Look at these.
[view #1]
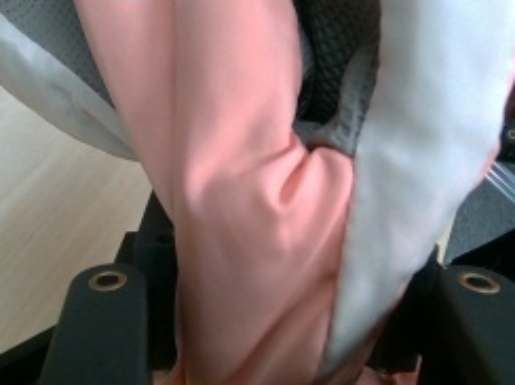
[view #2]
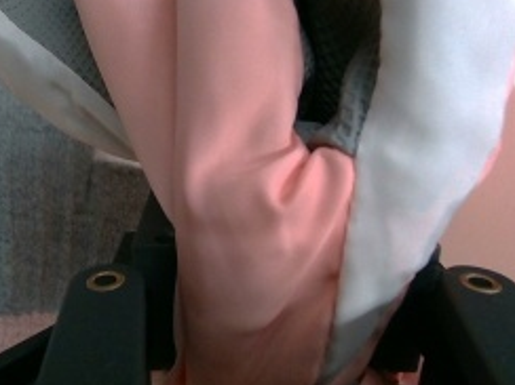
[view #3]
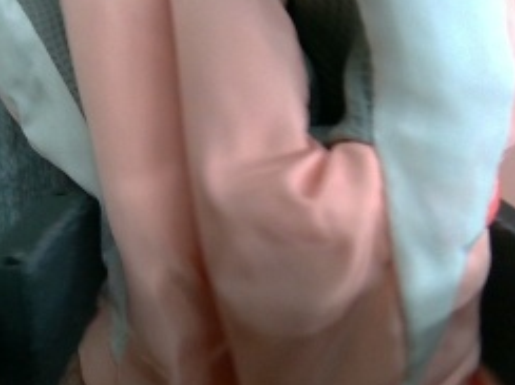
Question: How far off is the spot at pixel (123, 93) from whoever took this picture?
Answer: roughly 6.6 cm

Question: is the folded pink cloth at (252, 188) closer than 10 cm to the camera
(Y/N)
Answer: Y

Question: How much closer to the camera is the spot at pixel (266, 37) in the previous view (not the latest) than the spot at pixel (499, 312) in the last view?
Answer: 2.0 cm

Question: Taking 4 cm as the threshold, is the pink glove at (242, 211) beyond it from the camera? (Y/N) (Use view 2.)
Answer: Y

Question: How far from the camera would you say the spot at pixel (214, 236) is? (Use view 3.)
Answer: roughly 6.4 cm

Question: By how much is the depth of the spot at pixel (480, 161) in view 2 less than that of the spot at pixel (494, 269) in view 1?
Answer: 41.3 cm

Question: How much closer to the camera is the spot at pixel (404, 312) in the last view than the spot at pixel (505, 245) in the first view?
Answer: 39.8 cm

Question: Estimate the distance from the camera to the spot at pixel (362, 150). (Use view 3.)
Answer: roughly 6.4 cm

